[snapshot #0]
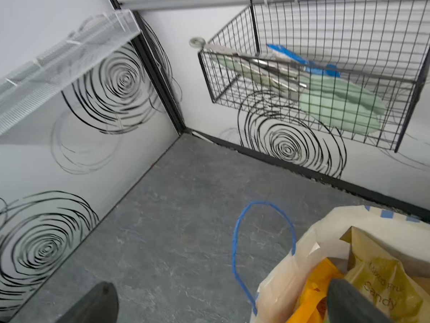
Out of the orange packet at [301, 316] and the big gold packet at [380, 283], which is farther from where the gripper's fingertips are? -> big gold packet
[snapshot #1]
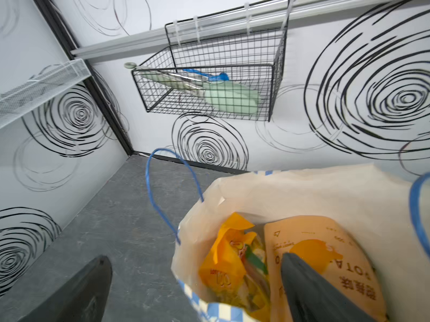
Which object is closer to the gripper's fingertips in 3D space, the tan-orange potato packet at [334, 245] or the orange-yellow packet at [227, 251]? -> orange-yellow packet
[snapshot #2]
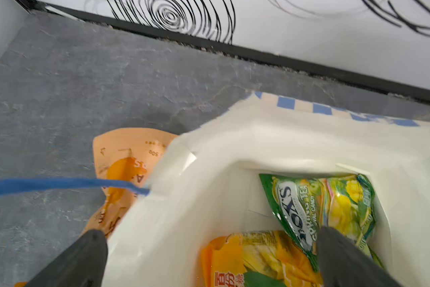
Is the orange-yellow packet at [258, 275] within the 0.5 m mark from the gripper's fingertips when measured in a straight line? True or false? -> true
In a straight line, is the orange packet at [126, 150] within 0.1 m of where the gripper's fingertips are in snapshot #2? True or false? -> false
